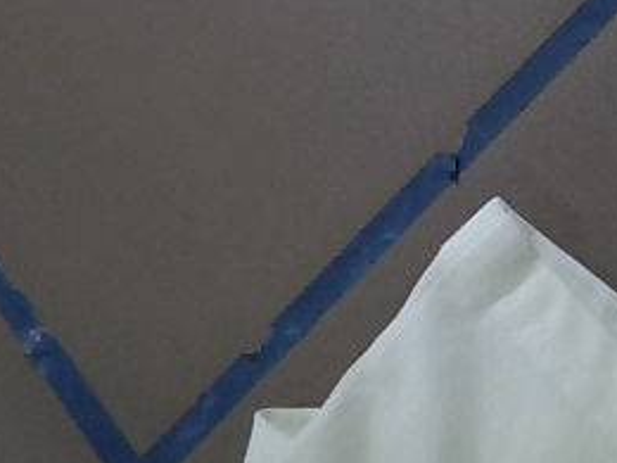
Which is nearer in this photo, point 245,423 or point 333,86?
point 245,423

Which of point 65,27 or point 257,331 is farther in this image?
point 65,27

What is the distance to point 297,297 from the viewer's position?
0.312 m

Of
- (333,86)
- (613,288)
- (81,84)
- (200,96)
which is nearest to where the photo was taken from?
(613,288)

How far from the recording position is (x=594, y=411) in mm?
264

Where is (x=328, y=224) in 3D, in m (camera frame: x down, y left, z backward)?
(-0.002, -0.006, -0.315)

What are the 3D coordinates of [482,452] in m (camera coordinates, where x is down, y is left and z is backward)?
(0.055, -0.044, -0.273)

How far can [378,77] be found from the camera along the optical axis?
12.70 inches

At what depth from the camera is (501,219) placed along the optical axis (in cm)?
28.9

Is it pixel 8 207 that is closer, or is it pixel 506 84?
pixel 506 84

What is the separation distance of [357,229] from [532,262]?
0.053 metres

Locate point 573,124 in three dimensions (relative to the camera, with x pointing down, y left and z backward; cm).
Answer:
(-2.9, -7.1, -29.0)

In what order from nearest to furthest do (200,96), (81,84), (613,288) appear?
(613,288), (200,96), (81,84)

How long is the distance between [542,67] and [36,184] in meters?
0.171

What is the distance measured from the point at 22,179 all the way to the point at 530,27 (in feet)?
0.575

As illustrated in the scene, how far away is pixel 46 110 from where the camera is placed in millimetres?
376

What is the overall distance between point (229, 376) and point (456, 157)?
89mm

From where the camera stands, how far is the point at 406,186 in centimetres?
30.7

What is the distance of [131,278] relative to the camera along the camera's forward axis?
34.1 centimetres

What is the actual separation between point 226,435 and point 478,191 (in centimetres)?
9.7

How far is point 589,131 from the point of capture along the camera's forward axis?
0.287 m

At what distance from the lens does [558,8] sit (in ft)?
0.992

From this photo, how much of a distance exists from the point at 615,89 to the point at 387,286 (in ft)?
0.267
